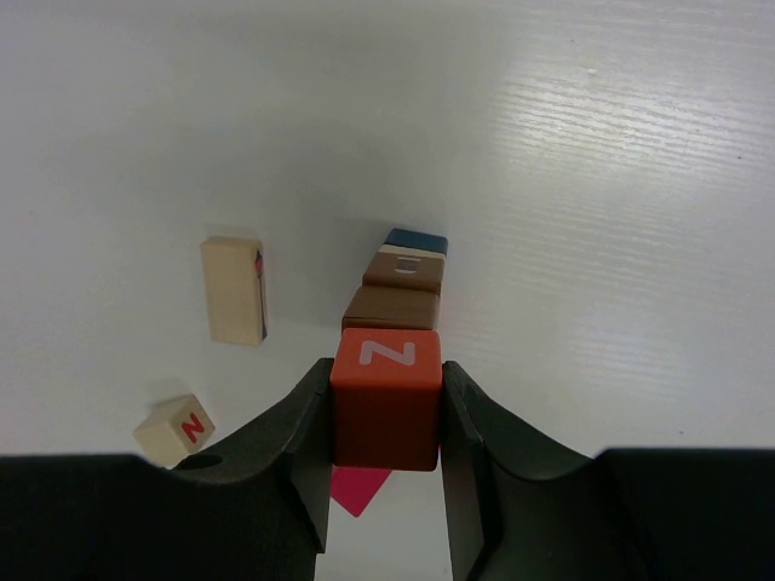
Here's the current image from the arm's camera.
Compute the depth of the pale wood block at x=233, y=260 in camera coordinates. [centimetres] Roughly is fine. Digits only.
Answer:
25
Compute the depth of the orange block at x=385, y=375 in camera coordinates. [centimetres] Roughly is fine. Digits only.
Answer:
12
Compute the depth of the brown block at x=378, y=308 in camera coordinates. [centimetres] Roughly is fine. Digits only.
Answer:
16
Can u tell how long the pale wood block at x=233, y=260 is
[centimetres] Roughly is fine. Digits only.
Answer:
6
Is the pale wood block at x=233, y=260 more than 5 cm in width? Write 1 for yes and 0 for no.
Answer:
0
